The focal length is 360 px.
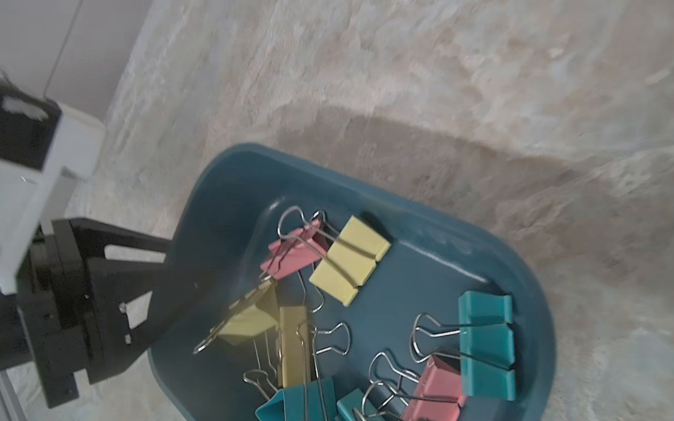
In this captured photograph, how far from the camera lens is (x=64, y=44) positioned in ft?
1.805

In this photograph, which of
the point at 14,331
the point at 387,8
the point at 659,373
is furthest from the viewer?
the point at 387,8

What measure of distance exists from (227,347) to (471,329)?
190mm

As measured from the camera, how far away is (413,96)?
0.261 m

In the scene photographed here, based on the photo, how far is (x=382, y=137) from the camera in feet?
0.880

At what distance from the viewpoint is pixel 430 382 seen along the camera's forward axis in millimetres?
187

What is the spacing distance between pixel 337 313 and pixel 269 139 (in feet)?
0.539

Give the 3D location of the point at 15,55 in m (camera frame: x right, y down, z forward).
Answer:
(-0.420, -0.189, 0.523)

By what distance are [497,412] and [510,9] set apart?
23.3 cm

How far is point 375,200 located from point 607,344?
13.5 centimetres

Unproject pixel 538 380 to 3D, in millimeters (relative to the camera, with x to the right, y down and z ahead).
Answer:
(76, 60, 125)

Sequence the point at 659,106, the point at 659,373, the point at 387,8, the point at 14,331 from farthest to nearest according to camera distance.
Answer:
the point at 387,8
the point at 14,331
the point at 659,106
the point at 659,373

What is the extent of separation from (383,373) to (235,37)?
347mm

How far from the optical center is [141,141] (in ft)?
1.521

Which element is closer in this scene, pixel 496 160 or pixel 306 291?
pixel 496 160

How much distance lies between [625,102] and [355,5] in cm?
21.8

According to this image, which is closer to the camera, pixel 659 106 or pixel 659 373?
pixel 659 373

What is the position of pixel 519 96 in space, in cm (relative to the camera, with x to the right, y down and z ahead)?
(11.4, -6.5, 21.8)

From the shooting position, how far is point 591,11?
0.677 ft

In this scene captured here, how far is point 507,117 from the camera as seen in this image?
0.220 meters

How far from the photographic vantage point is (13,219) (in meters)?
0.198

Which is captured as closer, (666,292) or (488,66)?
(666,292)

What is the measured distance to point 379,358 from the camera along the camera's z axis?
22.8cm
